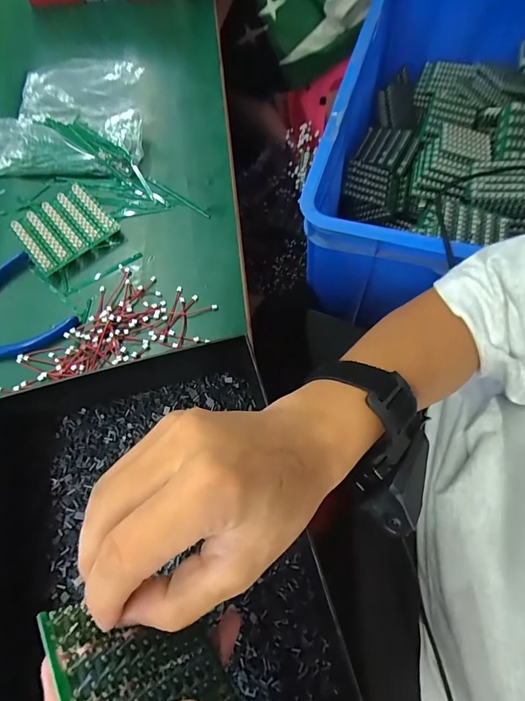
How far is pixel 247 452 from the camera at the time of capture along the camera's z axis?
14.8 centimetres

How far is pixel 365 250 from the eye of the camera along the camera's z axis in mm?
462

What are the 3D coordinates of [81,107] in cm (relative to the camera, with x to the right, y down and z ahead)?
(-22.3, -29.8, 46.3)

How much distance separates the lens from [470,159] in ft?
1.903

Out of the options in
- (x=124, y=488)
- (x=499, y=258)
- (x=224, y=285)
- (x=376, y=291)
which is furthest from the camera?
(x=376, y=291)

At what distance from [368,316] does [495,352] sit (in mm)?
375

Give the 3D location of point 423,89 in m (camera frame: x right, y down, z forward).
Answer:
(0.310, -0.503, 0.729)

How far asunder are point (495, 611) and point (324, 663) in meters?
0.164

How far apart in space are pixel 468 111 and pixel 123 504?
84.7cm

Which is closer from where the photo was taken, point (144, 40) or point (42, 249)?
point (42, 249)

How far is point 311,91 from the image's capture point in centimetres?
101.9

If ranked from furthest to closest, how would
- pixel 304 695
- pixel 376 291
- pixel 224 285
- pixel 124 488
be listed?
pixel 376 291
pixel 224 285
pixel 304 695
pixel 124 488

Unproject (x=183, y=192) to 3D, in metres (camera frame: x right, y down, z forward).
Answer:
(-0.086, -0.171, 0.411)

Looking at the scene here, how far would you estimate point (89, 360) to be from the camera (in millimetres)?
338

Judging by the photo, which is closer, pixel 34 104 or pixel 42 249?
pixel 42 249

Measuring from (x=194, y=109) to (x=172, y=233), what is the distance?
214 mm

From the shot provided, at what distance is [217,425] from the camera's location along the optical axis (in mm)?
153

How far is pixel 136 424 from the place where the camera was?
277mm

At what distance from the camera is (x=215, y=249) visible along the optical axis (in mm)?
382

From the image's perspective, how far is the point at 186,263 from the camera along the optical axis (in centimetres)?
37.9

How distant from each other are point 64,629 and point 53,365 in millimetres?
245

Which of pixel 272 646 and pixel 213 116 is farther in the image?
pixel 213 116

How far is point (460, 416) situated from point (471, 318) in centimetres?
17.5
